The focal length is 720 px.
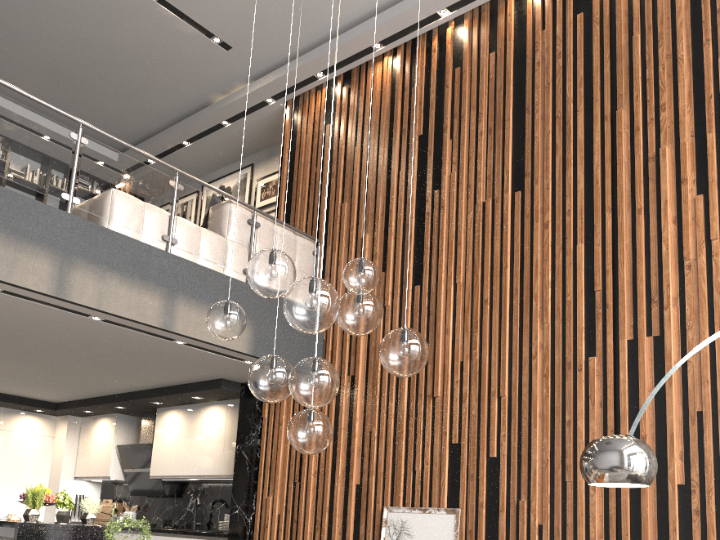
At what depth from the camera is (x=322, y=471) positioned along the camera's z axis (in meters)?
6.22

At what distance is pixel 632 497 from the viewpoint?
177 inches

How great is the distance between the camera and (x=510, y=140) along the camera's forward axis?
604cm

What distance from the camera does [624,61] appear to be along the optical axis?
5.63 metres

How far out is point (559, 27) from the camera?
6105 millimetres

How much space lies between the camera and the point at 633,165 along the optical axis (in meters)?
5.30

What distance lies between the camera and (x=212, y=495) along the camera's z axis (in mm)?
7801

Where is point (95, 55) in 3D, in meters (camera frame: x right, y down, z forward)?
(-2.76, -2.19, 7.91)

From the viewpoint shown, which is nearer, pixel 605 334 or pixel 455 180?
pixel 605 334

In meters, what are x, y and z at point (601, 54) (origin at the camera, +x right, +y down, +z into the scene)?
(1.80, -1.58, 5.79)

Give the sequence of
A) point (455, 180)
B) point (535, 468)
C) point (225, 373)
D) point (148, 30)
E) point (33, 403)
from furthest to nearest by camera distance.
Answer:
point (33, 403)
point (148, 30)
point (225, 373)
point (455, 180)
point (535, 468)

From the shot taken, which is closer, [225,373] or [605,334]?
[605,334]

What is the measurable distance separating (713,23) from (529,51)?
1385 millimetres

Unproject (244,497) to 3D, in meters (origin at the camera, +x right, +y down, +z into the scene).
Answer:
(-1.10, 2.16, 6.57)

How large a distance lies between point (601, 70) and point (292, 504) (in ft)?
14.4

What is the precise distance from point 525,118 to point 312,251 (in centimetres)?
223

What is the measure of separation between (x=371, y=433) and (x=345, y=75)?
147 inches

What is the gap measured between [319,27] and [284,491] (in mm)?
4433

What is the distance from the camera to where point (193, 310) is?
5.60m

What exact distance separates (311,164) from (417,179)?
1.45 m

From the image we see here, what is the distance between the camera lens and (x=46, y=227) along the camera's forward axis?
189 inches

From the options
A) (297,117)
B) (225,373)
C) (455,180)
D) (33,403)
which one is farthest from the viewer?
(33,403)

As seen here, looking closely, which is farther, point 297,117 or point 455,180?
point 297,117
